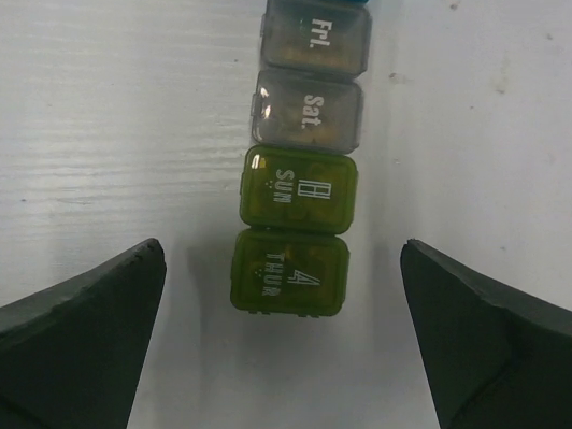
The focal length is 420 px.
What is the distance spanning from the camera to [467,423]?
0.099 metres

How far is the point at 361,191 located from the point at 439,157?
3.8 cm

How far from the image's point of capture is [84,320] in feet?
0.302

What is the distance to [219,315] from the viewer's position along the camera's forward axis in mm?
168

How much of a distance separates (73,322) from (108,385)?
0.089 feet

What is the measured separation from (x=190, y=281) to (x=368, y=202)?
79 mm

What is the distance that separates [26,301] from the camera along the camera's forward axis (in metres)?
0.091

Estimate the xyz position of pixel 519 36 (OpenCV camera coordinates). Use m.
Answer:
(0.105, -0.080, 0.183)

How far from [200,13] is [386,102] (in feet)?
0.278

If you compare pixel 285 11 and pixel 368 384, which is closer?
pixel 285 11

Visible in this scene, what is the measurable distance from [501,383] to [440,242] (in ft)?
0.331

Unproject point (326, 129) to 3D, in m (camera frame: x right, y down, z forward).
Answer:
(0.014, -0.030, 0.149)

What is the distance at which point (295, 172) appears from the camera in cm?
14.5

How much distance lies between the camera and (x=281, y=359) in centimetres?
17.1

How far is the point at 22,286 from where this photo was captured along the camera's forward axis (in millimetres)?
159

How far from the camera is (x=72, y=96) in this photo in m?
0.160

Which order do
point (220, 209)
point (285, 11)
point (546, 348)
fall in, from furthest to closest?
point (220, 209) > point (285, 11) > point (546, 348)

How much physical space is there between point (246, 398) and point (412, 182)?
0.112 meters

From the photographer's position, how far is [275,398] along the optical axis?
171 millimetres

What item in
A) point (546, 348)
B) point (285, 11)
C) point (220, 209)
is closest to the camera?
point (546, 348)

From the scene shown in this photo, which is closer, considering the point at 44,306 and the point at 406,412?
the point at 44,306

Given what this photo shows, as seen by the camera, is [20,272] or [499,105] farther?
[499,105]

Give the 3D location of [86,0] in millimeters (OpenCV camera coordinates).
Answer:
(-78, -84, 159)
